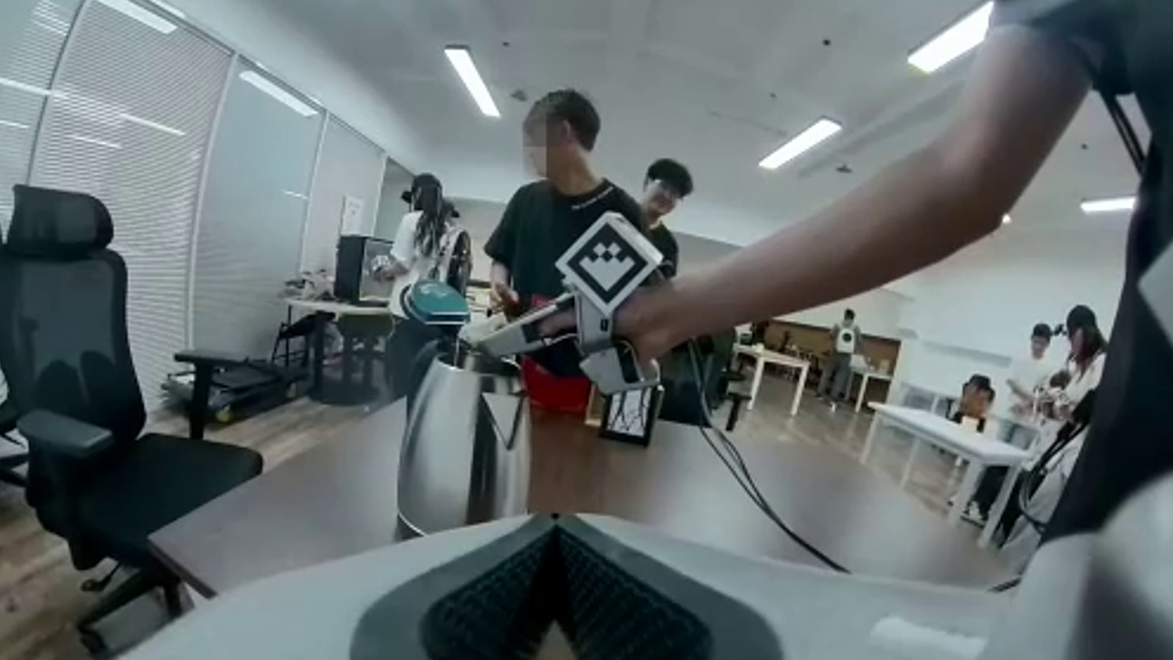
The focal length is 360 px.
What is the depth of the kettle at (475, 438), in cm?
36.0
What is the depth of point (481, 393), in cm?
32.9
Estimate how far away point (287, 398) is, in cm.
217.8
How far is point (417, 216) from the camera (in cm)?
183.1
